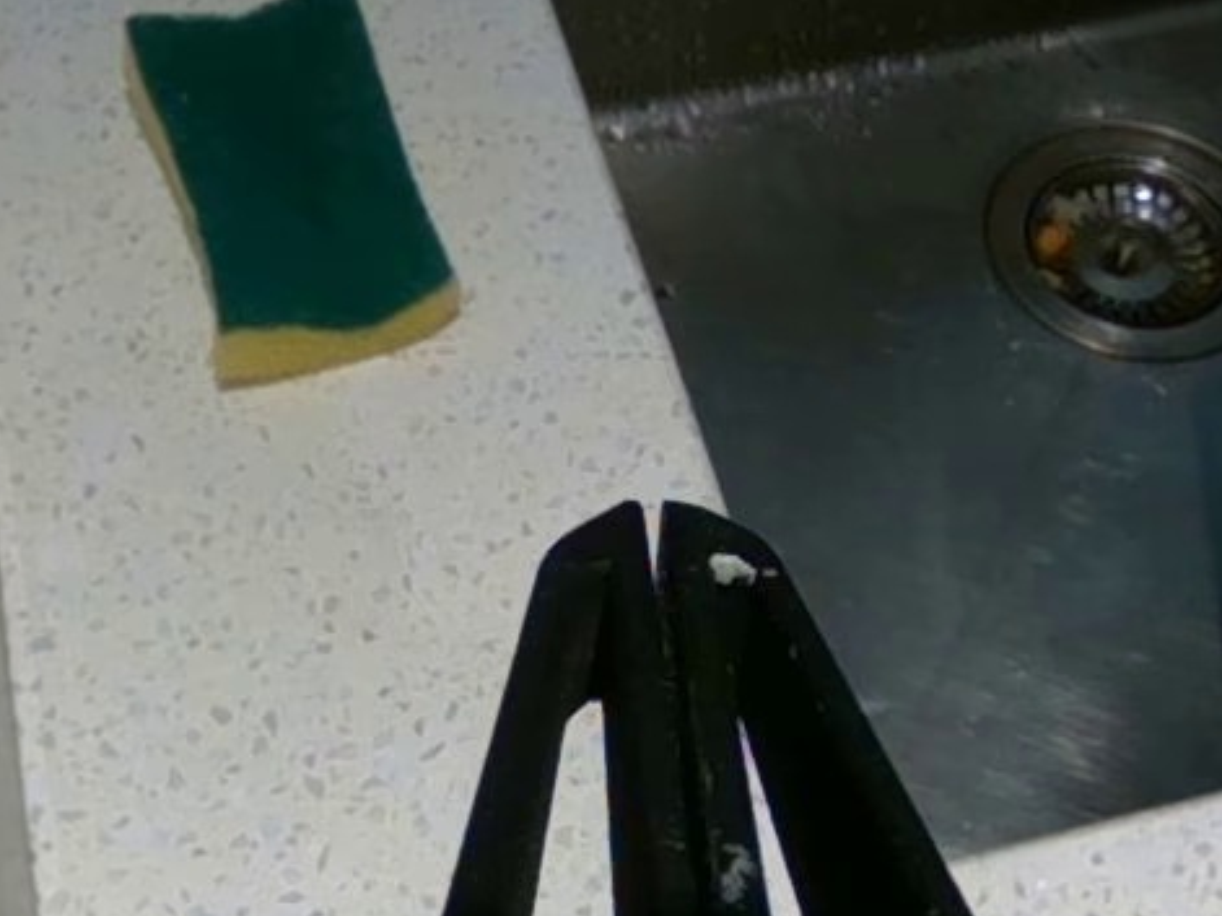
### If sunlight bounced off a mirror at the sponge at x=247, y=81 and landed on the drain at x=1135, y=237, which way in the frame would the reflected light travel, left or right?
right

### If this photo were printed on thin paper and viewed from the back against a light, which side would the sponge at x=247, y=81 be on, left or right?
right

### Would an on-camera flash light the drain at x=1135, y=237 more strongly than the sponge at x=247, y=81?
no

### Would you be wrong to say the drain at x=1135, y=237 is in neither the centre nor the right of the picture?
yes

